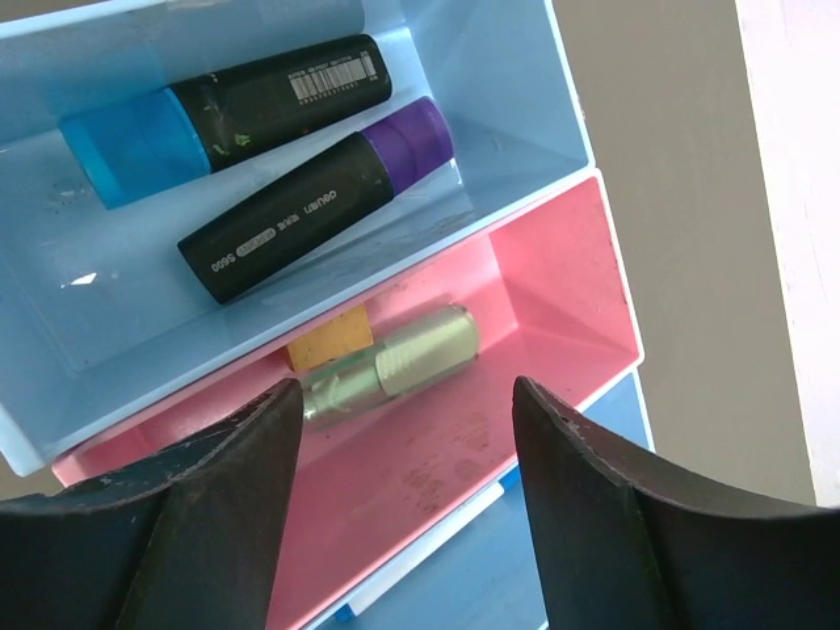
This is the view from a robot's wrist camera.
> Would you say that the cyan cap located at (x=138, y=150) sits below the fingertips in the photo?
No
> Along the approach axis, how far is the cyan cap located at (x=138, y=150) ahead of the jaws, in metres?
Approx. 0.051 metres
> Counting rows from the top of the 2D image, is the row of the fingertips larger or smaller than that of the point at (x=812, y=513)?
Smaller
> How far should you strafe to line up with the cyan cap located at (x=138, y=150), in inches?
3.0 inches to the left
